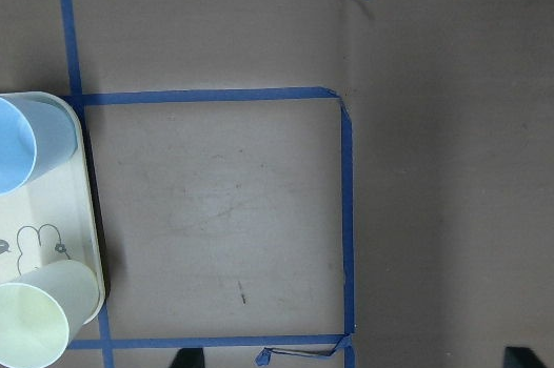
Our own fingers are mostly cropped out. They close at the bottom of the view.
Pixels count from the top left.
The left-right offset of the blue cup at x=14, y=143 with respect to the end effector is 29 centimetres to the left.
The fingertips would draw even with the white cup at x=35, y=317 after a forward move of 28 centimetres.
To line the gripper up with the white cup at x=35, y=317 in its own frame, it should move 28 centimetres to the left and 10 centimetres down.
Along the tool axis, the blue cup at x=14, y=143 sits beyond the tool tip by 28 centimetres.
